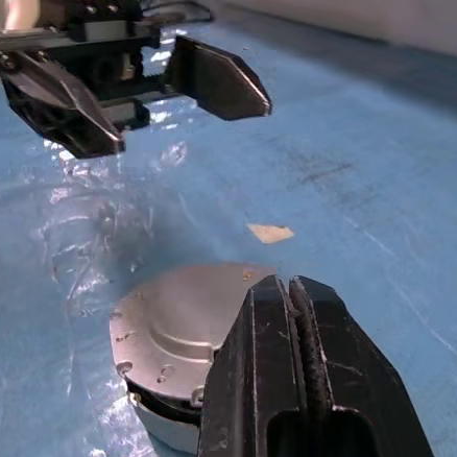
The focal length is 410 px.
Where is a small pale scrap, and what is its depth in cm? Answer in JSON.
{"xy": [269, 233], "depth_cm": 30.9}
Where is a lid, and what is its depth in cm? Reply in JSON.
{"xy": [186, 325], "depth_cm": 18.8}
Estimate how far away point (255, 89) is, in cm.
17.7
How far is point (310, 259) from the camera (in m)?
0.284
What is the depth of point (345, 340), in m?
0.071
